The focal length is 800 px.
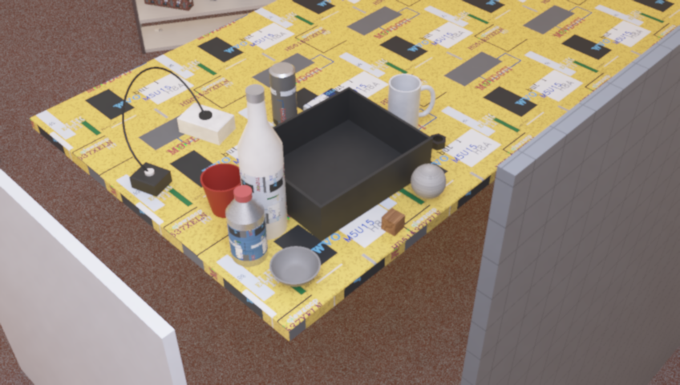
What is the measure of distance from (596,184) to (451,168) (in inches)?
26.47

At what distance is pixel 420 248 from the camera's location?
2.391 m

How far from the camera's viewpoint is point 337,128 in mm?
1681

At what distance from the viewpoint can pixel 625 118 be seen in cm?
88.5

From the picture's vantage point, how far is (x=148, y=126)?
1.694 metres

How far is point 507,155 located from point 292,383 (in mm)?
838

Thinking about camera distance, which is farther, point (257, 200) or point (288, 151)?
point (288, 151)

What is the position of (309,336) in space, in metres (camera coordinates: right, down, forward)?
(-0.083, 0.386, 2.149)

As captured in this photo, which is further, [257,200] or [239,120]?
[239,120]

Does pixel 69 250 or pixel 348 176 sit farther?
pixel 348 176

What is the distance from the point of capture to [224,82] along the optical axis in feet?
5.953

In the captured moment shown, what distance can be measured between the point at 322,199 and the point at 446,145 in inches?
11.82

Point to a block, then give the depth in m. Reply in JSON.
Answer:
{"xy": [393, 221], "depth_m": 1.433}

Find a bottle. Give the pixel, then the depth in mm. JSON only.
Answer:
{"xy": [263, 163], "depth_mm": 1323}

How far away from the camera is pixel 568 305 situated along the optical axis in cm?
109.2

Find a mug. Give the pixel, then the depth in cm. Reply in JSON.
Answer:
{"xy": [408, 98], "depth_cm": 159.5}

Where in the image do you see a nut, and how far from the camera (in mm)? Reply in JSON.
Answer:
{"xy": [439, 141], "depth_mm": 1649}

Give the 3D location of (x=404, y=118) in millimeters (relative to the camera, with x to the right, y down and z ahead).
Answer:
(131, -151, 1627)

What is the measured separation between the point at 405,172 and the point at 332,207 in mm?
189

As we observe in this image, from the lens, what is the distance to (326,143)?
1643mm

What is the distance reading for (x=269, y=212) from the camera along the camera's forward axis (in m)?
1.399
